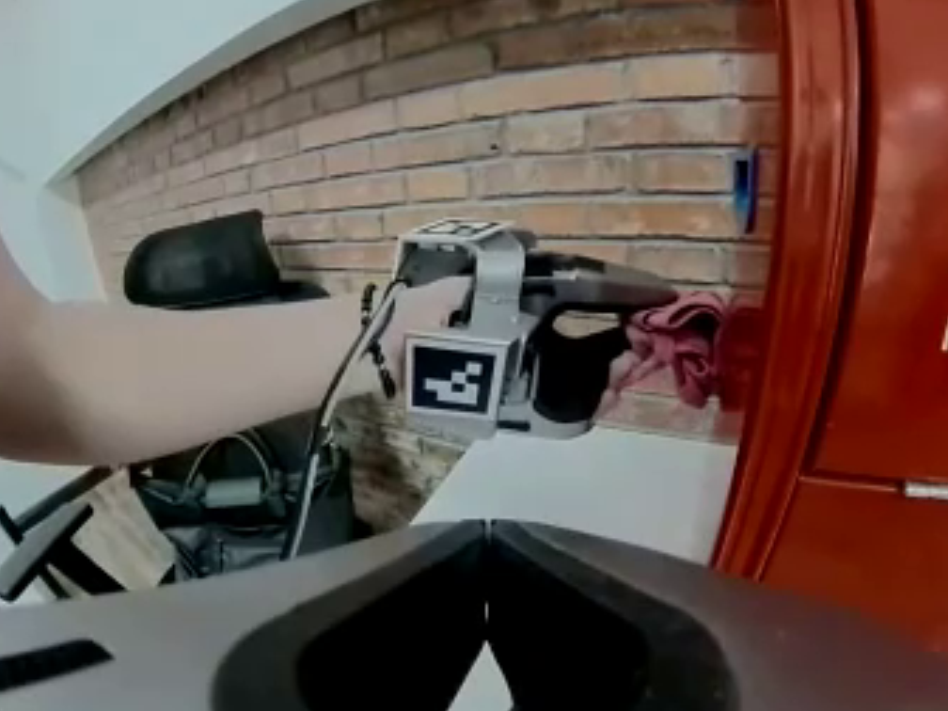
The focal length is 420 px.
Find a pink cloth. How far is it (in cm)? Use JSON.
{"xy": [678, 334], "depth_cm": 24.5}
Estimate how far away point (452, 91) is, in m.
0.58
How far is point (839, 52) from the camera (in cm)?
9.0
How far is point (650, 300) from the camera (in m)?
0.27
